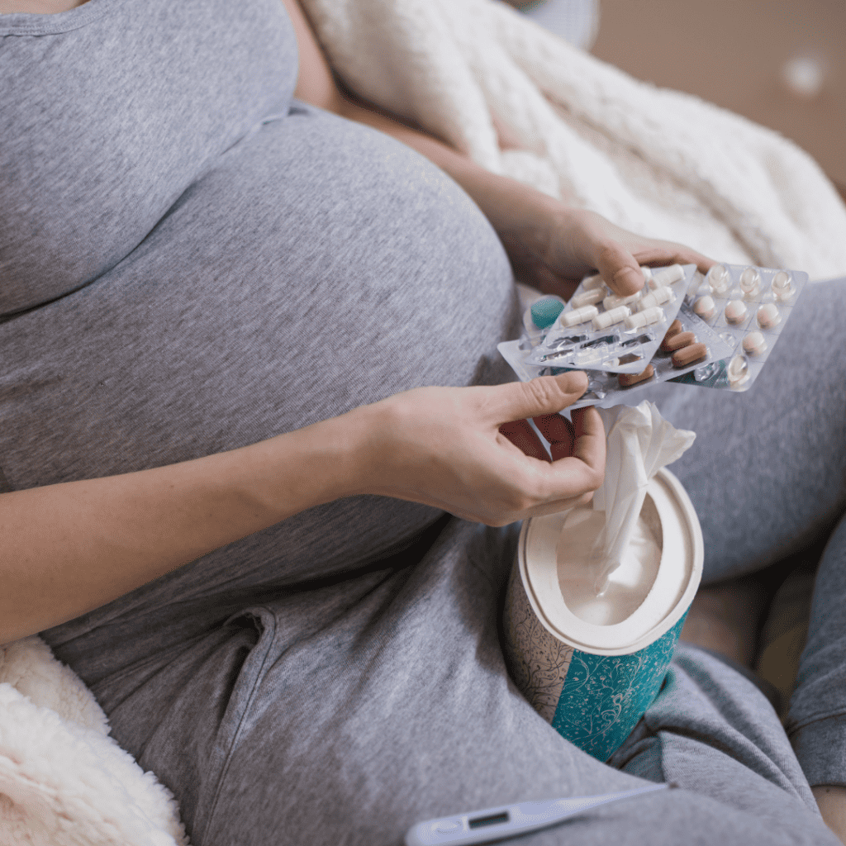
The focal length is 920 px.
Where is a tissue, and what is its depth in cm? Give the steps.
Pixel: (629, 477)
Edges: (596, 594), (653, 402)
Span in pixels = √((653 − 596)² + (594 − 402)²) = 200 px
Actual span ≈ 10.5 cm
Distance from the camera = focal length × actual span ÷ span in pixels = 920 × 10.5 ÷ 200 = 48.3 cm
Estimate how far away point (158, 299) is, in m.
0.49
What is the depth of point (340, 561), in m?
0.53
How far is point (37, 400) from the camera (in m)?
0.48
